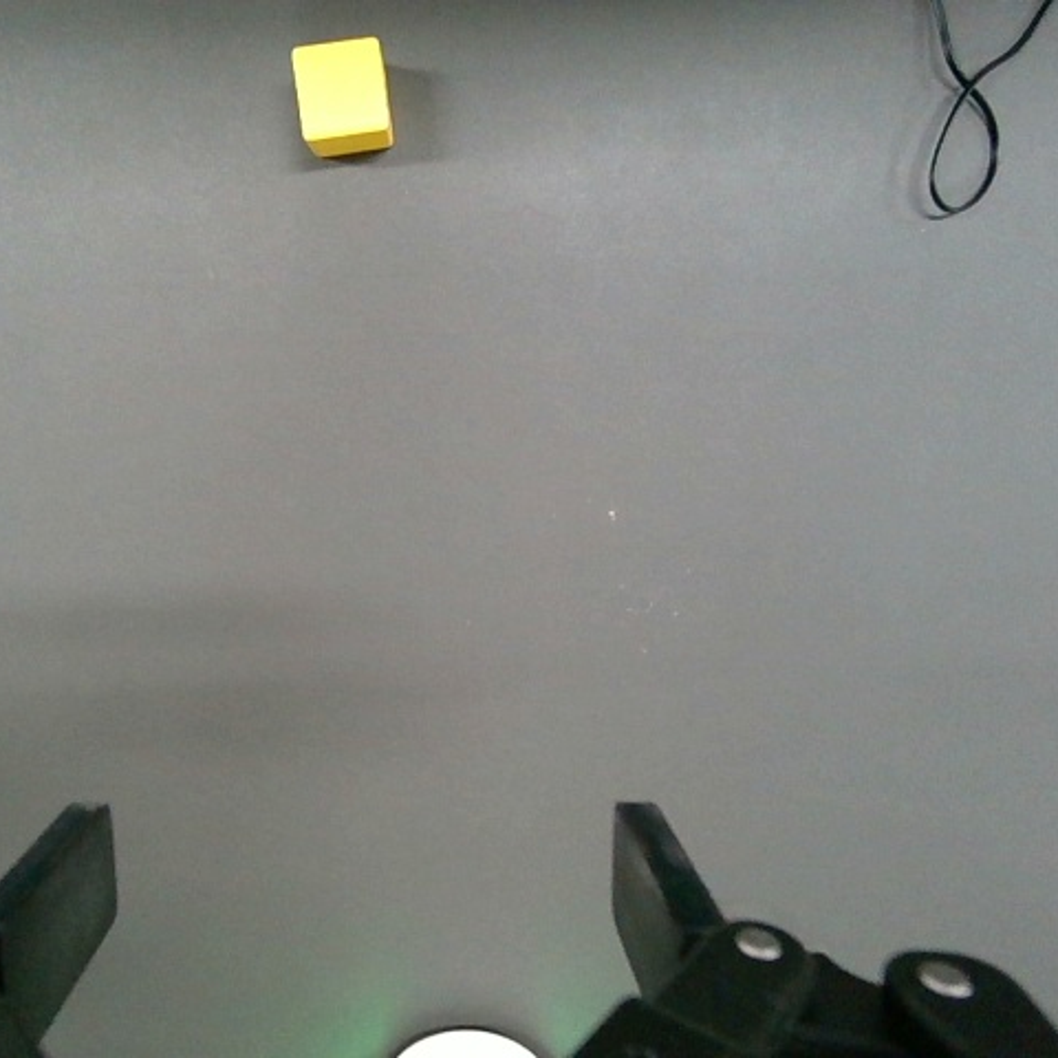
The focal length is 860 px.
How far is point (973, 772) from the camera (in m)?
0.616
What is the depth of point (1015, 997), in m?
0.093
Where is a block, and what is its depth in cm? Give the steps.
Position in the image: (340, 76)
Edge pixels: (298, 103), (387, 92)
Apparent size = sqrt((387 - 298)^2 + (103 - 92)^2) = 90 px
Actual size: about 5.2 cm
Depth = focal length * actual size / apparent size = 860 * 5.2 / 90 = 49.7 cm
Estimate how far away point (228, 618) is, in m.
0.609
